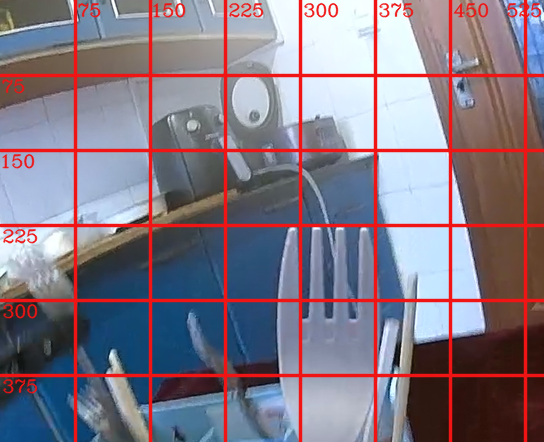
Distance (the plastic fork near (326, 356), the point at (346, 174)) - 1.38 m
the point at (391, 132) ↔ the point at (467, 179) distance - 0.30 m
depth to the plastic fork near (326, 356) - 0.12 m
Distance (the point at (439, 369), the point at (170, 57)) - 1.38 m
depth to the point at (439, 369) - 0.41 m
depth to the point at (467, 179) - 1.36 m
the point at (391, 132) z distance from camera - 1.51 m
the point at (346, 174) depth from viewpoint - 1.47 m
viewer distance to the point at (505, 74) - 1.20 m
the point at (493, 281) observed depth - 1.37 m
